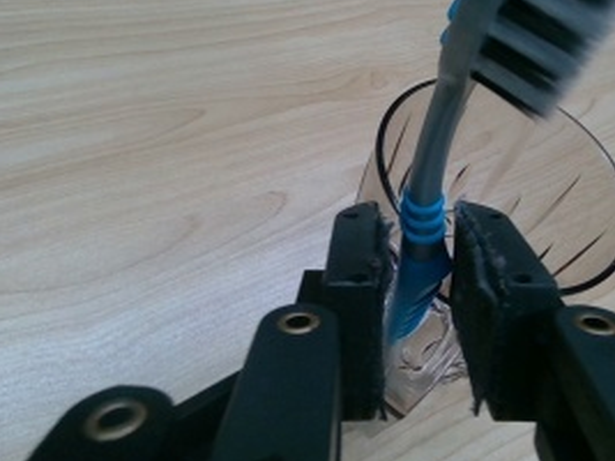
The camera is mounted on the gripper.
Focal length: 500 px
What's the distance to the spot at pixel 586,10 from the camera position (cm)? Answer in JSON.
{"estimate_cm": 4.3}
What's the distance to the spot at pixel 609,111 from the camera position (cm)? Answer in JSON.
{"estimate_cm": 31.4}
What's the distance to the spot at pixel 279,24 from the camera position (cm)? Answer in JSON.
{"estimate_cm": 30.9}
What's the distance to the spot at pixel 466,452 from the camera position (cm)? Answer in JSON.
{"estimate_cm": 19.1}
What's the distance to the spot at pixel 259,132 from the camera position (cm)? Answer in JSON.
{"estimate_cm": 26.1}
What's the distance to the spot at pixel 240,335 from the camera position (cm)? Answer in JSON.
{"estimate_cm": 20.5}
